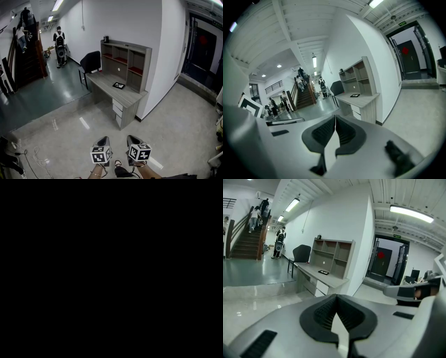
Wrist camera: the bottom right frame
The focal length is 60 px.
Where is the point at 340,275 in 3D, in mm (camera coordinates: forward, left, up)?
(1092, -101, -128)

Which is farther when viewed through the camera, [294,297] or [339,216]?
[294,297]

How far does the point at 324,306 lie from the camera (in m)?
0.08

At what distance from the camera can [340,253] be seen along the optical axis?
1.09 m

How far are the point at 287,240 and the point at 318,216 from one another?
8.285ft

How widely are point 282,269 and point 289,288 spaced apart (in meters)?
0.84

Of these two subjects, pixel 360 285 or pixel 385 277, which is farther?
pixel 385 277

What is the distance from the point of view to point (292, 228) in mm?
2491

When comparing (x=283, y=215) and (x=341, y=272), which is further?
(x=283, y=215)

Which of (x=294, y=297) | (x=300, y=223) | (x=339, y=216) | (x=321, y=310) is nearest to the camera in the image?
(x=321, y=310)

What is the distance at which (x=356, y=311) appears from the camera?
6.4cm

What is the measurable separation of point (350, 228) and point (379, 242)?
3.40m

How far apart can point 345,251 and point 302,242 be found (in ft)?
5.14

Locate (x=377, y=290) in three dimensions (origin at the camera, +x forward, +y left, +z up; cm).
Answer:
(238.7, -181.8, -98.4)

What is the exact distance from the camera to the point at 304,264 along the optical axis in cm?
121.8

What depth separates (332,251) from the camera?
3.903ft

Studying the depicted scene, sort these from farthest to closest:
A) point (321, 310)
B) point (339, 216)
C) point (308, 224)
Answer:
point (308, 224), point (339, 216), point (321, 310)

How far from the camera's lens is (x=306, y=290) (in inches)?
60.96

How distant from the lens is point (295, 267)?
6.827ft

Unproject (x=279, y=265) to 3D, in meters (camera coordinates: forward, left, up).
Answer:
(1.910, 1.976, 0.079)

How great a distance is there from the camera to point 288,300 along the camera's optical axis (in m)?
1.04

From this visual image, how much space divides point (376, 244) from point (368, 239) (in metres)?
2.37

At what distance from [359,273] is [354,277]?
402 millimetres
